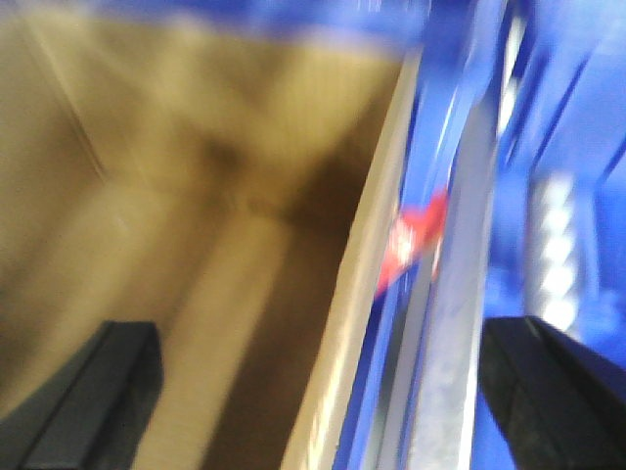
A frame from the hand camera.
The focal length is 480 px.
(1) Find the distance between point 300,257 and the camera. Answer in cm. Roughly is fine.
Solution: 43 cm.
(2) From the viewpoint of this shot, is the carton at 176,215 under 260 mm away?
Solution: No
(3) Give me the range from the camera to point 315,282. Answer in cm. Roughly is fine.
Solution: It's 41 cm away.
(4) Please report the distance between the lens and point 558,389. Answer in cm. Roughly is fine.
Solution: 9 cm from the camera.
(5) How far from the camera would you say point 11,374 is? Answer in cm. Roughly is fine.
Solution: Estimated at 35 cm.
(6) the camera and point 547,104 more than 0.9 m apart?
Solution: No
